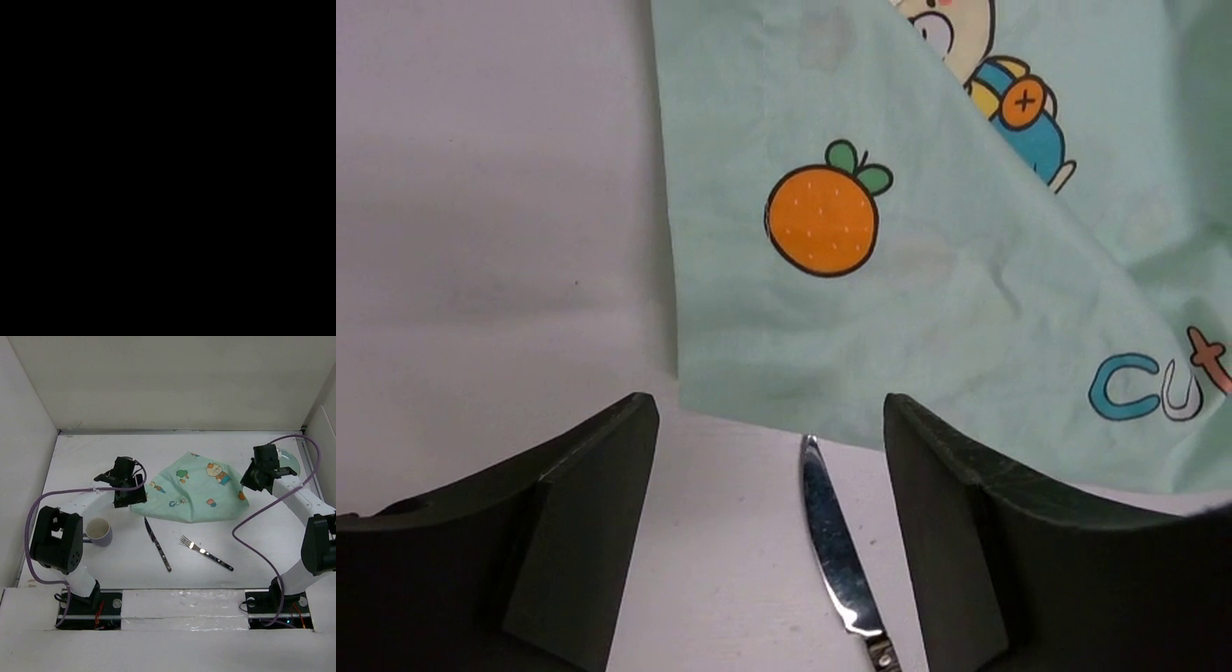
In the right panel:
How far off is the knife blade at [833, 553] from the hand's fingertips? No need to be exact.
12 cm from the fingertips.
